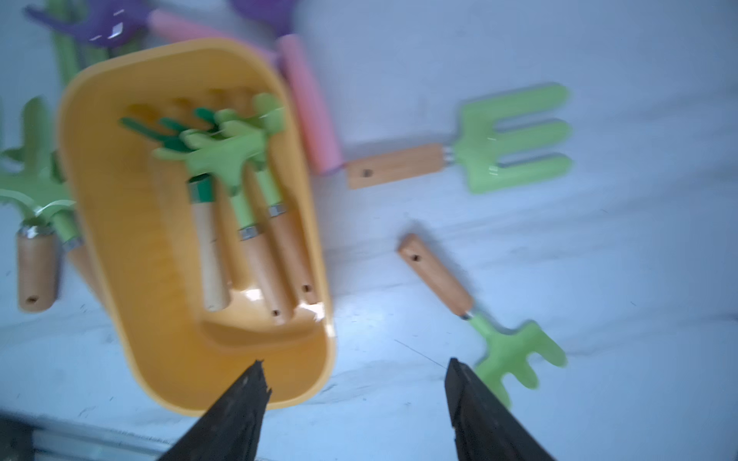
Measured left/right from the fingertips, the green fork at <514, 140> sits 5.0 inches right.
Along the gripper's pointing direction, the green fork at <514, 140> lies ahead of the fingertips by 6.4 inches.
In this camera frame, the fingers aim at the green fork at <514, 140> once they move up.
